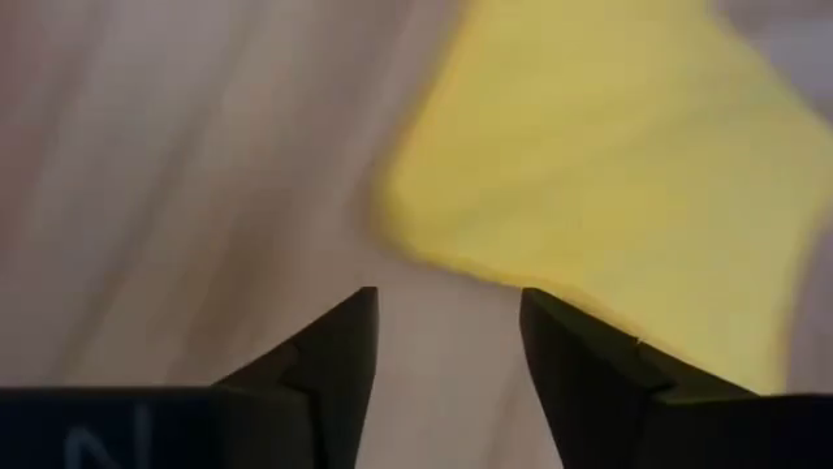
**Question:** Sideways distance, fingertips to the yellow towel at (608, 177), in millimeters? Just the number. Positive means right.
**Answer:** 85

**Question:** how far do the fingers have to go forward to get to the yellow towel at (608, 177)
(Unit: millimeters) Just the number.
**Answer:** 115

